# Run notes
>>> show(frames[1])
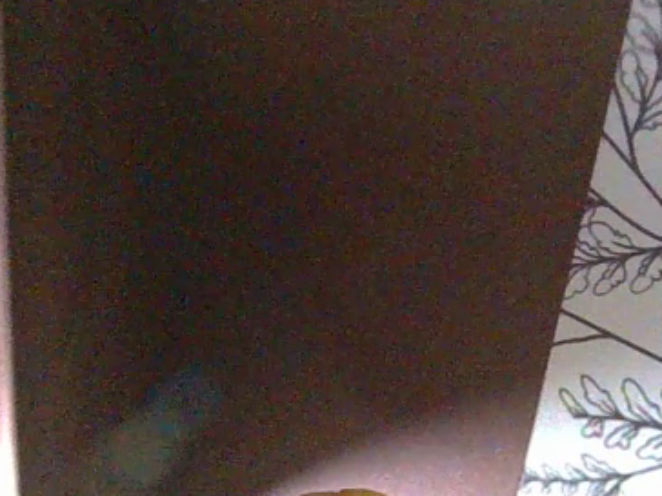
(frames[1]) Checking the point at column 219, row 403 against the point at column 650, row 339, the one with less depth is the point at column 650, row 339.
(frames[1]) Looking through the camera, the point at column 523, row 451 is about 97 millimeters away.
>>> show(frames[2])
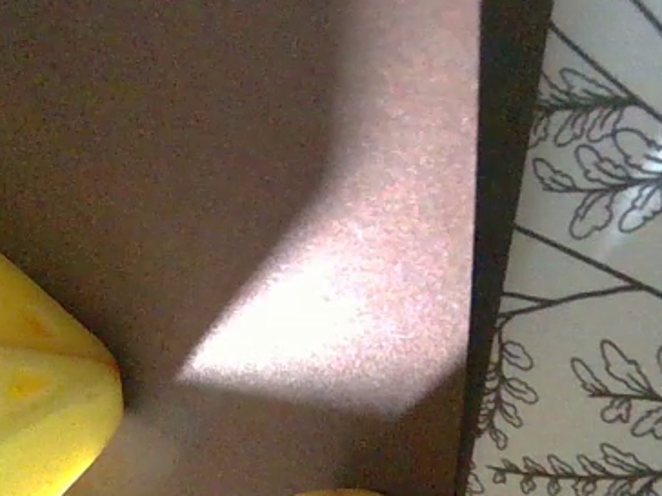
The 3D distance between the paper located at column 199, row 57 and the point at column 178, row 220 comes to 22 millimeters.
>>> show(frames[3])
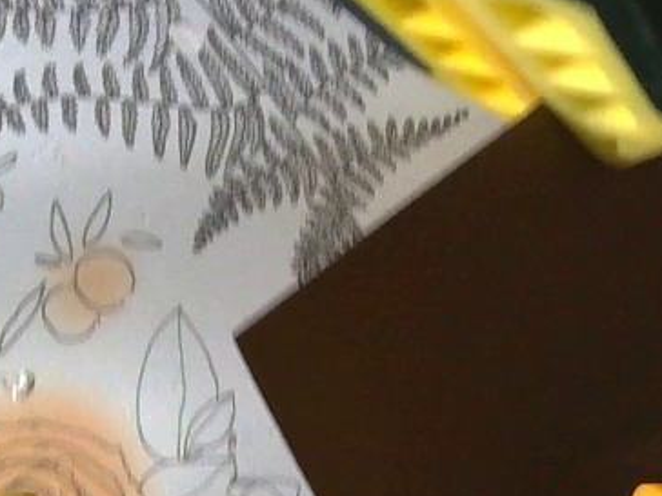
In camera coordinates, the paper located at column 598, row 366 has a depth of 124 millimeters.
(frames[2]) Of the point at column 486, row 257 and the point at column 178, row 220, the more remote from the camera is the point at column 178, row 220.
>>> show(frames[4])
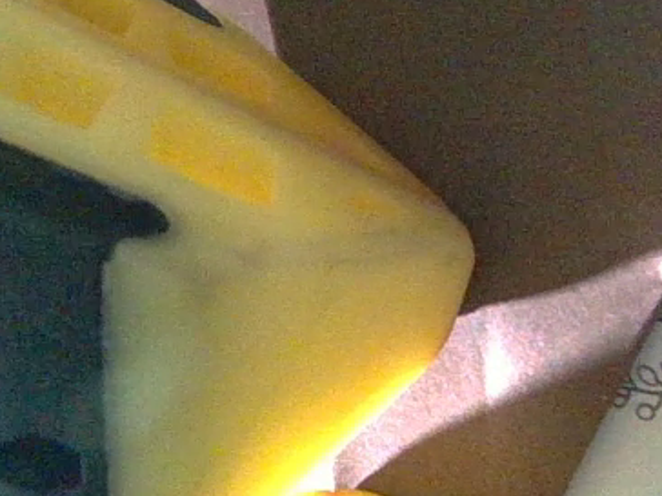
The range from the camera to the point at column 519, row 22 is 61 millimeters.
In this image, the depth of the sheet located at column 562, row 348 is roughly 66 millimeters.
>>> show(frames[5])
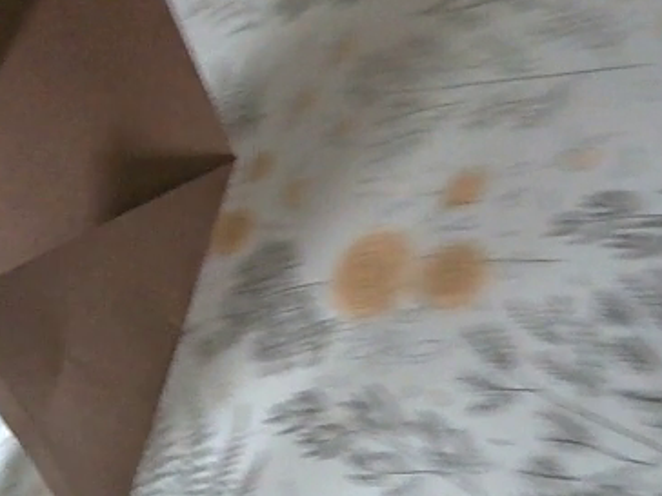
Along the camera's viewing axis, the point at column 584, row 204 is 253 millimeters out.
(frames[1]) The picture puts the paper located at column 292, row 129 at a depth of 90 millimeters.
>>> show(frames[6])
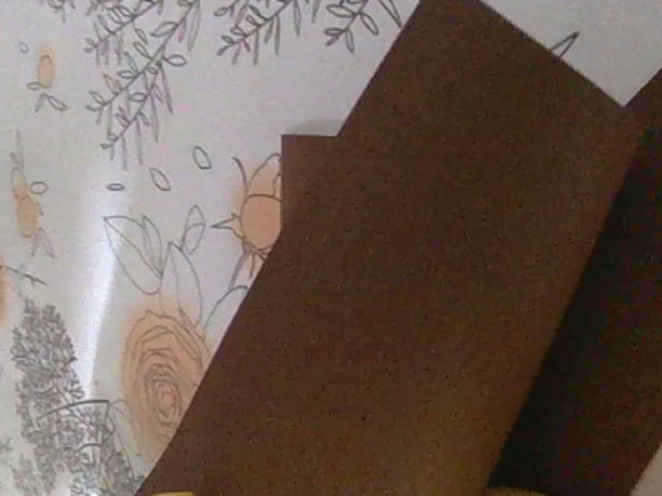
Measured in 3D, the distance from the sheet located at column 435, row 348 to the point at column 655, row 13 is 43 millimeters.
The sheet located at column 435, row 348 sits 81 millimeters from the camera.
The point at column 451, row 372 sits 80 millimeters from the camera.
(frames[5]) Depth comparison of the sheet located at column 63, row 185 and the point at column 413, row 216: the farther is the point at column 413, row 216.
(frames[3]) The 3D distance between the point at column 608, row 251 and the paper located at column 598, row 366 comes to 20 millimeters.
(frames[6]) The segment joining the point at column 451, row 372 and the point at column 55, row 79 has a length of 137 millimeters.
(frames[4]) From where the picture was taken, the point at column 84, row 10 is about 63 millimeters away.
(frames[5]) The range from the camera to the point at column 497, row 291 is 261 millimeters.
